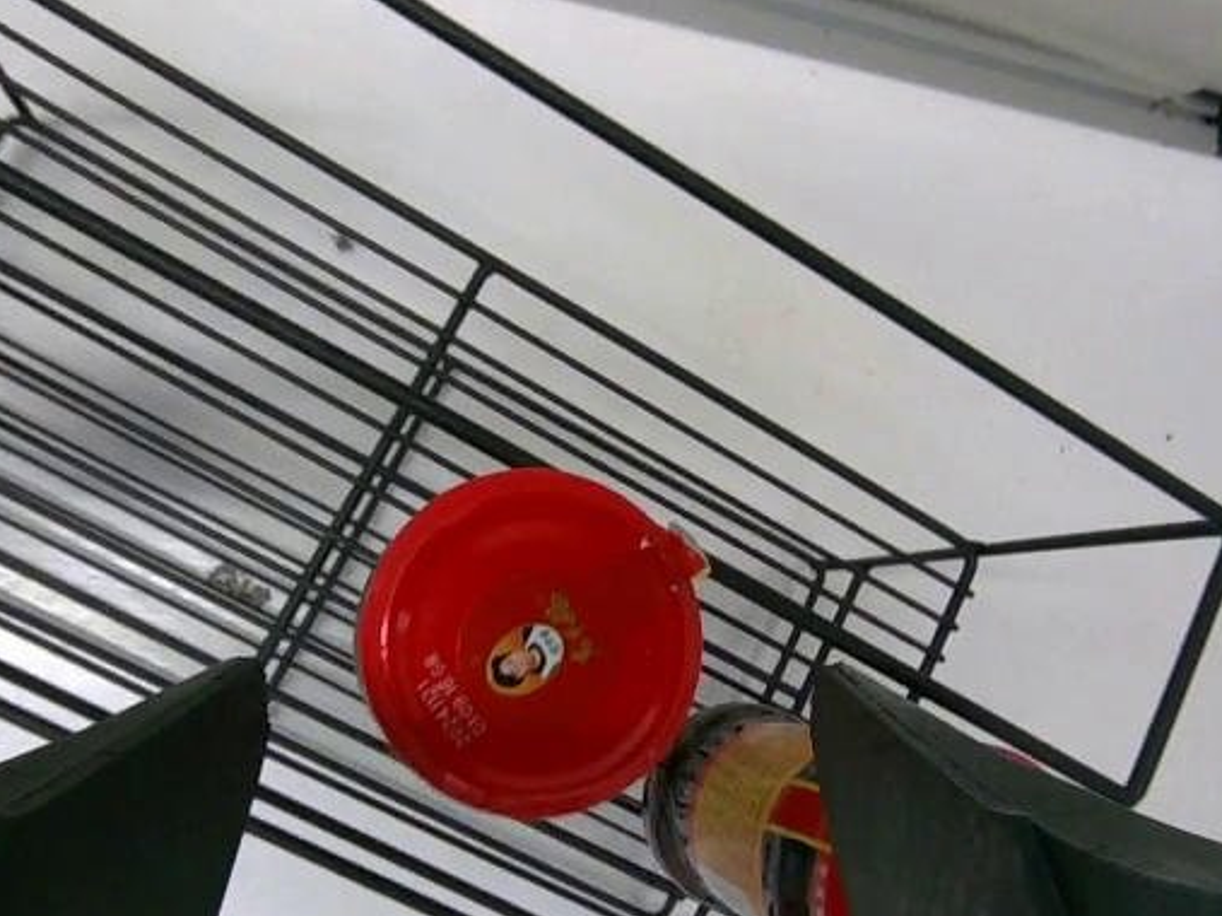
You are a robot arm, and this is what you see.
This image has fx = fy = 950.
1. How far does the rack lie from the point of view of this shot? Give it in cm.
43.2 cm
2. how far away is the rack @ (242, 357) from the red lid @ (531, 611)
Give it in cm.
31.0 cm
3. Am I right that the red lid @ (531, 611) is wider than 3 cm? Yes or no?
yes
